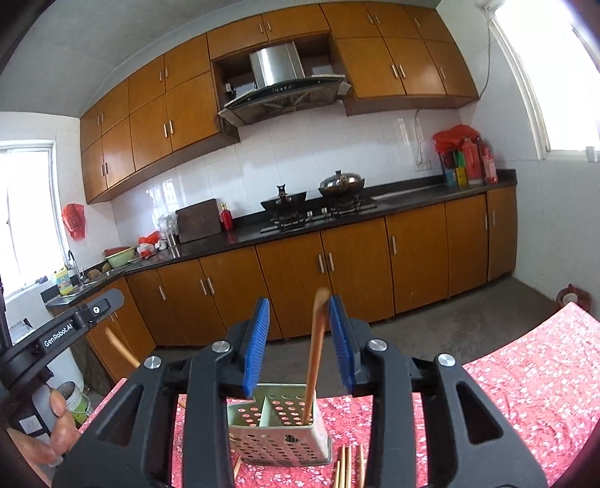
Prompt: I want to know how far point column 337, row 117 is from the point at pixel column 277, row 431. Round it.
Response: 1.9 m

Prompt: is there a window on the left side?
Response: Yes, there is.

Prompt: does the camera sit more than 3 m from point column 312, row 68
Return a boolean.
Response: False

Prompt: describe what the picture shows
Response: A two-jaw gripper with blue fingertips is over a pink patterned tabletop with a perforated holder and some sticks, in a kitchen with brown cabinets and a dark countertop.

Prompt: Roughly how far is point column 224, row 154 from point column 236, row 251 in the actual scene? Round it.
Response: 0.9 m

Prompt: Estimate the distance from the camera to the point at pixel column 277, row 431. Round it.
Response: 0.2 m

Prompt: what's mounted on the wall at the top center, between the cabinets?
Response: It's a range hood with a metal chimney.

